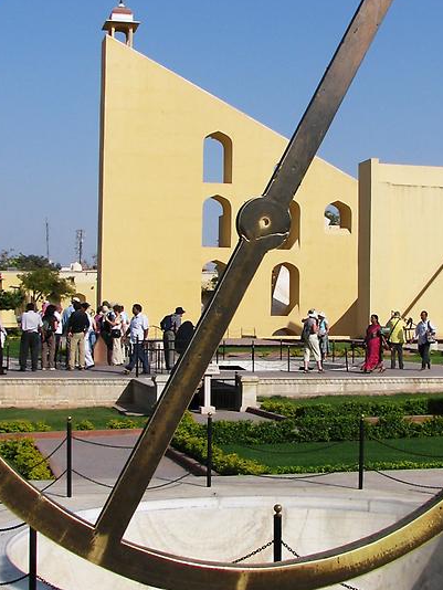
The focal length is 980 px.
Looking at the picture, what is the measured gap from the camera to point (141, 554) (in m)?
2.87

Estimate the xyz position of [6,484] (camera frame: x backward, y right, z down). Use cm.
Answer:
(-279, -61, 53)

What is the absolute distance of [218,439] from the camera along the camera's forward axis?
10.4 m

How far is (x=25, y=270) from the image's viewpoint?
2244 inches

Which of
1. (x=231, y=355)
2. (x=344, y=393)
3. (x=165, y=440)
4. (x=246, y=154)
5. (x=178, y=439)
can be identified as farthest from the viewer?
(x=246, y=154)

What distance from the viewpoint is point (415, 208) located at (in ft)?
82.5

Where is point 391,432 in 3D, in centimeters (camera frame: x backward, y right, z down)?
(-1119, 196, 158)

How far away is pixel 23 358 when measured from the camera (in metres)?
15.1

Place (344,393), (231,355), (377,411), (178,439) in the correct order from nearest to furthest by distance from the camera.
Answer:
(178,439), (377,411), (344,393), (231,355)

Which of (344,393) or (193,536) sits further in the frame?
(344,393)

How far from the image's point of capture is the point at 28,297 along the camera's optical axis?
41922mm

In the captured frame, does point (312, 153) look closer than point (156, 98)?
Yes

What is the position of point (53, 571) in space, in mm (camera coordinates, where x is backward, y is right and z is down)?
(-6470, -1097, 1811)

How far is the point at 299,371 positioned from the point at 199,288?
831 cm

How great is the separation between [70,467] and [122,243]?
1609 centimetres

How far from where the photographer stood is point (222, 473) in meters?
8.84

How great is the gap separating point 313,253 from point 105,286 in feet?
19.1

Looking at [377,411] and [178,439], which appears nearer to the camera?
[178,439]

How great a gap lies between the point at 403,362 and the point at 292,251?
7.68 meters

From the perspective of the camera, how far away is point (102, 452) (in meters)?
9.77

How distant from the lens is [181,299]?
24.1 m

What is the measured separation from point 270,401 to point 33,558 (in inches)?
322

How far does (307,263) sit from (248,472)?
17272mm
